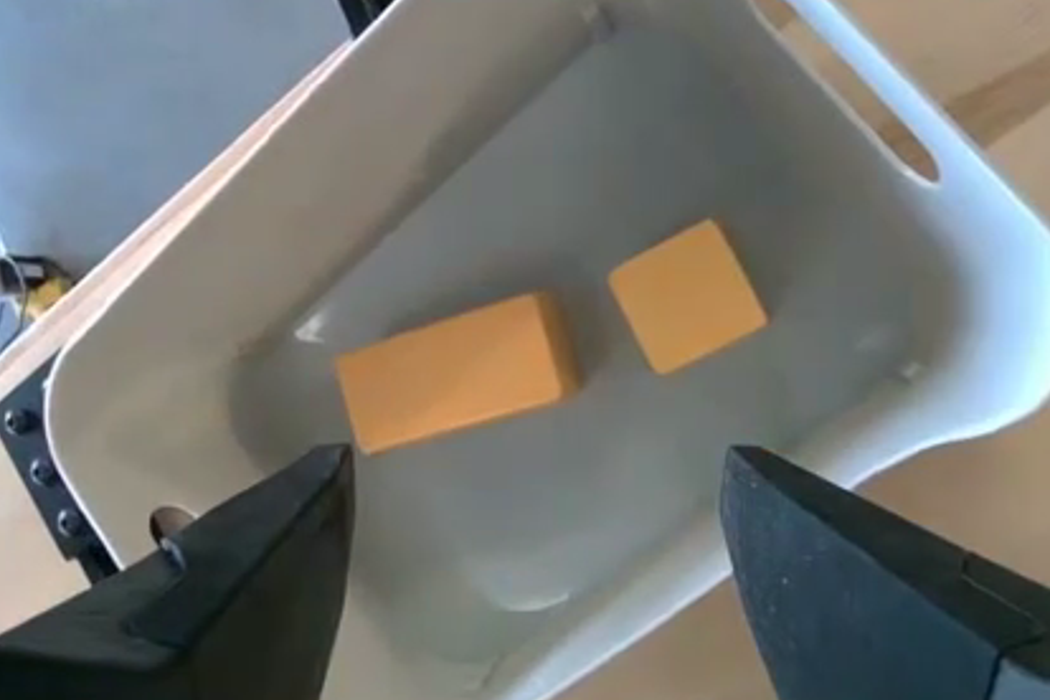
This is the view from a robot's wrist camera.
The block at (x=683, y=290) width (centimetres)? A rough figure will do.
Approx. 3 cm
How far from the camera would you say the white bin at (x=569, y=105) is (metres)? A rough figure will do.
Approx. 0.24 m
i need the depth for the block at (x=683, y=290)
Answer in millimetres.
Approx. 202 mm
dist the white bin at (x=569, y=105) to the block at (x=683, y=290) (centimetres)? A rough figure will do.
Approx. 7 cm
